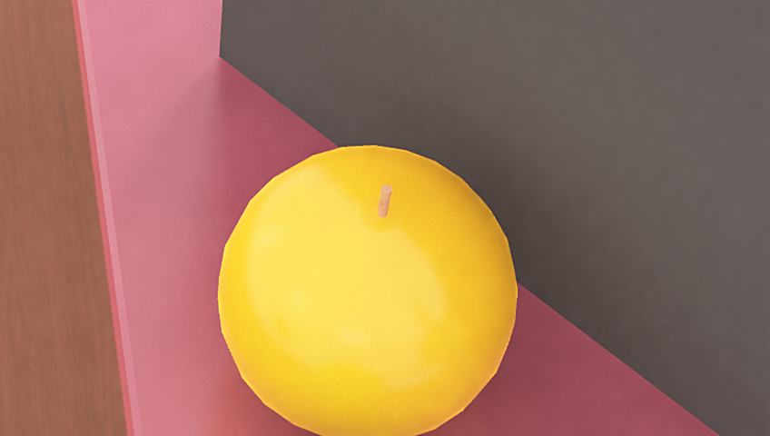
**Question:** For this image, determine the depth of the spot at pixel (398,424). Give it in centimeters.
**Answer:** 50.0

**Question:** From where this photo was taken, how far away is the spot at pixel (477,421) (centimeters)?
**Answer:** 54.3

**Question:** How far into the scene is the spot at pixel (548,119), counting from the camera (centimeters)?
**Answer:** 51.6

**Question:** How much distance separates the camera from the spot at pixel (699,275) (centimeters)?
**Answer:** 51.2

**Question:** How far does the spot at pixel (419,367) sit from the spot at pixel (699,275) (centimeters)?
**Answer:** 7.9

